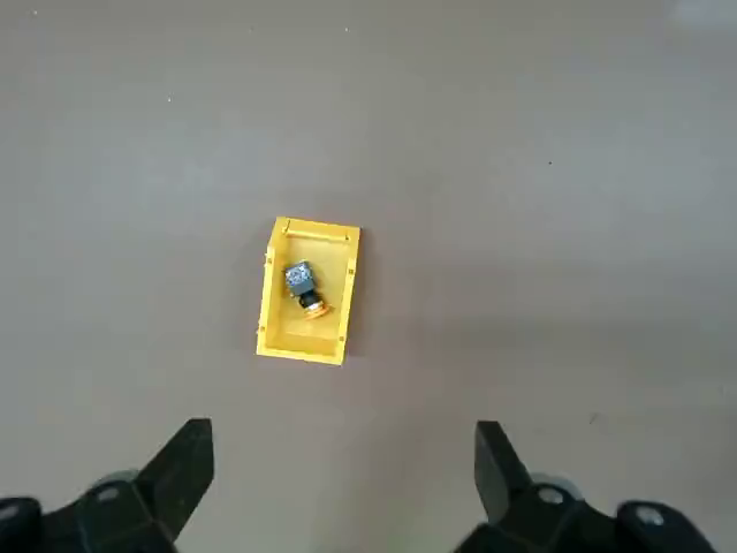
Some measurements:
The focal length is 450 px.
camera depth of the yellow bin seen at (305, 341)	24.9 inches
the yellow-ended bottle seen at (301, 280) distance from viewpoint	24.1 inches
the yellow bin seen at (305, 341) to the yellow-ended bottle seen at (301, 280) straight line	3.5 inches
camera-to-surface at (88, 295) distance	25.3 inches
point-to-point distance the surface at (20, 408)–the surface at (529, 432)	30.4 inches
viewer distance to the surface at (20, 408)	26.1 inches
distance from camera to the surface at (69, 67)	23.5 inches
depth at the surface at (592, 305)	26.2 inches
